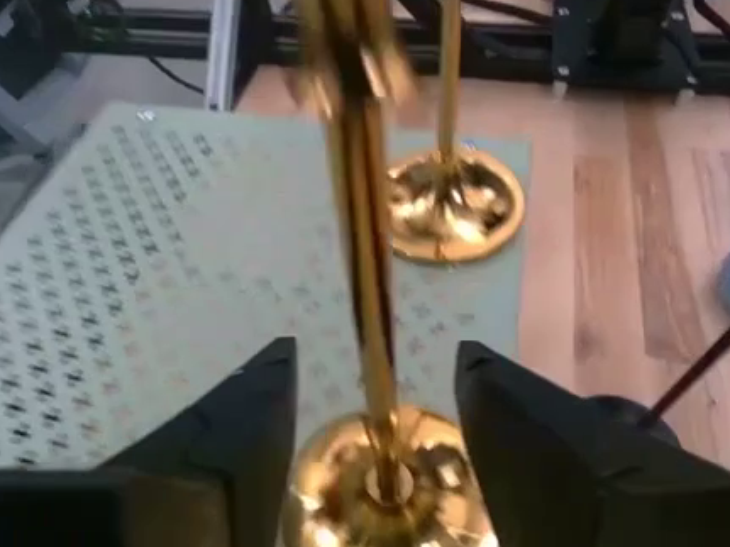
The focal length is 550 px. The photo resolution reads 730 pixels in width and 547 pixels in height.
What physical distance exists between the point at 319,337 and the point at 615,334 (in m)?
0.25

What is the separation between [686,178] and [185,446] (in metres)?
0.49

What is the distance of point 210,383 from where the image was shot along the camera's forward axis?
0.637 ft

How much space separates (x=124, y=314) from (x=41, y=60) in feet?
4.11

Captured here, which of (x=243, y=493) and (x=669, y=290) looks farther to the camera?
(x=669, y=290)

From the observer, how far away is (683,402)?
34.1 cm

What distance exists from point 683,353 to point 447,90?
26.6 cm

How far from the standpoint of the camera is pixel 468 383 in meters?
0.10

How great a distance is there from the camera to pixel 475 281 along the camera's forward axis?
215 millimetres

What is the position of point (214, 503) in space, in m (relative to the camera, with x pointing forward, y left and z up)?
(0.053, 0.015, -0.023)

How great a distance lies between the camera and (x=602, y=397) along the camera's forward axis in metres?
0.34

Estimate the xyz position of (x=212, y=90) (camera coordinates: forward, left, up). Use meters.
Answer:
(0.519, 0.148, 0.177)

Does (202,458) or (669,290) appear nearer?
(202,458)

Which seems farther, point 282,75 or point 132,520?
point 282,75

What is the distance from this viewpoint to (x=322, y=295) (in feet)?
0.71

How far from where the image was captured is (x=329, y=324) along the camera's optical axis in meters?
0.21

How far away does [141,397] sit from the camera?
191 mm
